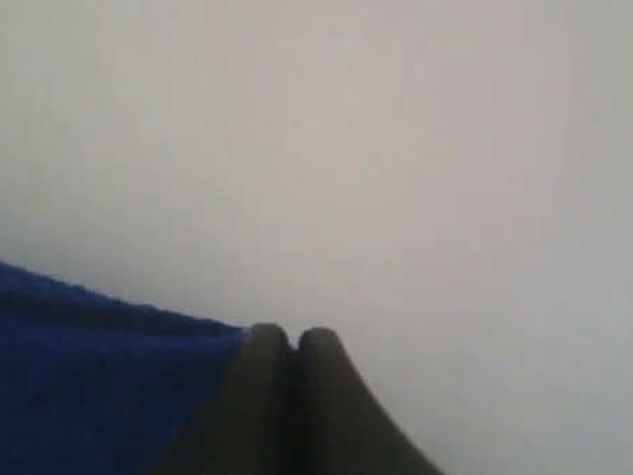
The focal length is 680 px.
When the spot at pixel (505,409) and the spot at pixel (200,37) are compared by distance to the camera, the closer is the spot at pixel (505,409).
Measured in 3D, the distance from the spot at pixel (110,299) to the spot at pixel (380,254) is 0.075 metres.
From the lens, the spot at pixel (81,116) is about 0.200 metres away.
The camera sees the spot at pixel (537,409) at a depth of 0.179 metres.
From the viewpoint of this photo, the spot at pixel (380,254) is 0.192 metres away.
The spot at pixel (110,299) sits 0.179 metres from the camera.
